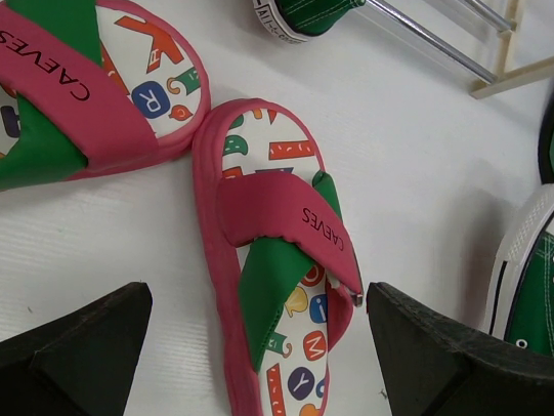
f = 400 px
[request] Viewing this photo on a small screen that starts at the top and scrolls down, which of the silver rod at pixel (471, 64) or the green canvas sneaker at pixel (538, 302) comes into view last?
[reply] the green canvas sneaker
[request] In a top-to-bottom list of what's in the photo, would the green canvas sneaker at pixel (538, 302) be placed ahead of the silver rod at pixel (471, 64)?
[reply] no
